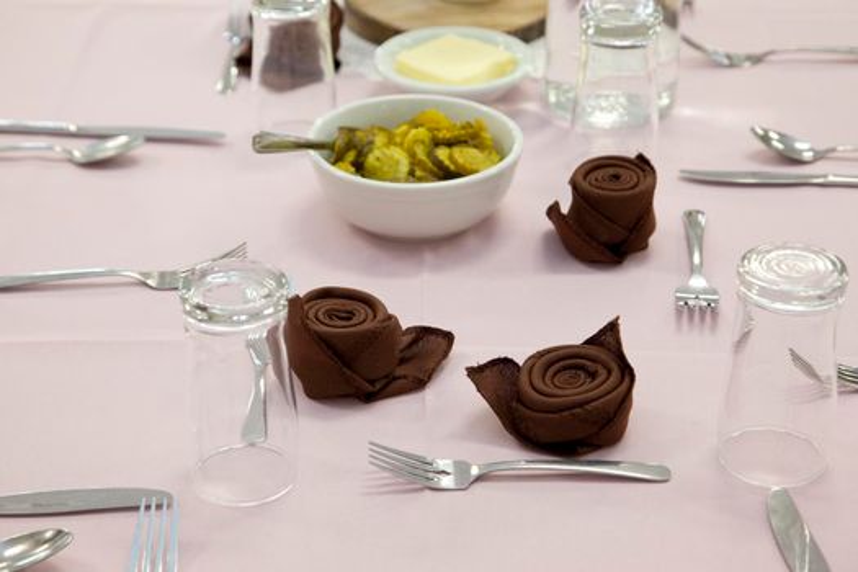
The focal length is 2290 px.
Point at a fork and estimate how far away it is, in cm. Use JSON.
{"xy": [474, 471], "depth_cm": 139.2}
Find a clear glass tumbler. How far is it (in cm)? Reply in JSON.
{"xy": [241, 381], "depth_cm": 141.5}
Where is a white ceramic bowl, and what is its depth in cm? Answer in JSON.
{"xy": [415, 196], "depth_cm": 163.7}
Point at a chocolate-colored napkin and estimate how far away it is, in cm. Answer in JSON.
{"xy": [358, 347], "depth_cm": 145.4}
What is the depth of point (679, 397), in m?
1.481
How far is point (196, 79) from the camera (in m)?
2.021
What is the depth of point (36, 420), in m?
1.454
